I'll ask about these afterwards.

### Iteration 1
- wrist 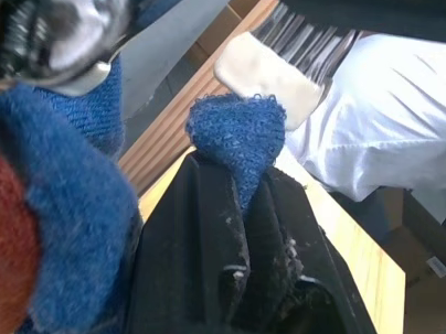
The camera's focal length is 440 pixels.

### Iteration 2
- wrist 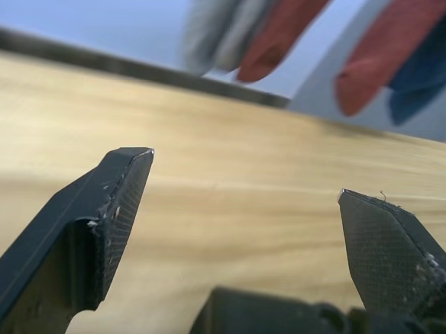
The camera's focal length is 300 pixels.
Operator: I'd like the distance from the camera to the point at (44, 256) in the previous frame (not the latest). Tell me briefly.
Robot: 6.5 cm, roughly.
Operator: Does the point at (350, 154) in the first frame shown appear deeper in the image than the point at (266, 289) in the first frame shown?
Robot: Yes.
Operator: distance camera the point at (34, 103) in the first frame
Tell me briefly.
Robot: Somewhere near 6.9 cm.
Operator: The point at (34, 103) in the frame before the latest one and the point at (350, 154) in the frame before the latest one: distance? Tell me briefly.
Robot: I'd say 80.6 cm.
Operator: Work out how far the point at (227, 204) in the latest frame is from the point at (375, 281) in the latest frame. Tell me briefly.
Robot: Roughly 17.5 cm.
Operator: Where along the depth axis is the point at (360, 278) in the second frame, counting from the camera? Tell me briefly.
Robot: That's 8.8 cm.
